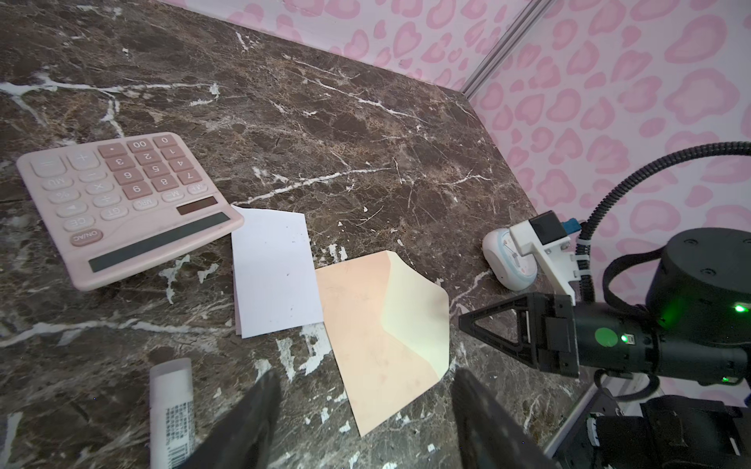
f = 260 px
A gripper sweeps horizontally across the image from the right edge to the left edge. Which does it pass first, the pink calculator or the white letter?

the white letter

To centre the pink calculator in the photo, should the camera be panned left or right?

left

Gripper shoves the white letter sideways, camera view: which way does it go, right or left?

left

